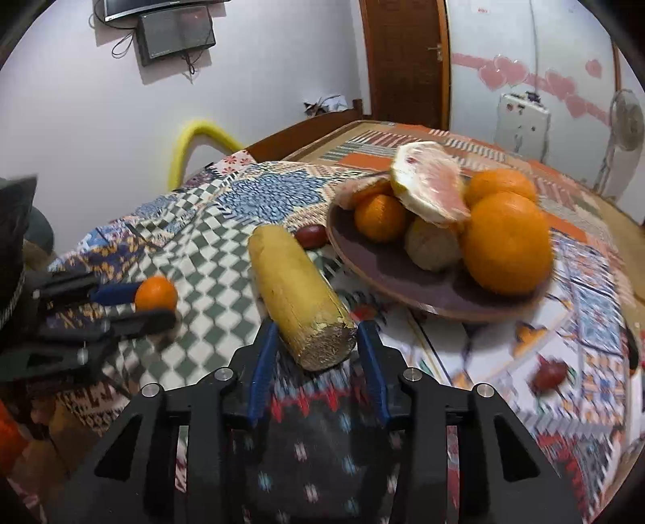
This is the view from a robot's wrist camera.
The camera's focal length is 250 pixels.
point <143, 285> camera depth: 5.5 inches.
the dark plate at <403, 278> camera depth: 5.9 inches.
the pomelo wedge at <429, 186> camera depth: 5.2 inches.
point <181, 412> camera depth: 2.4 inches.
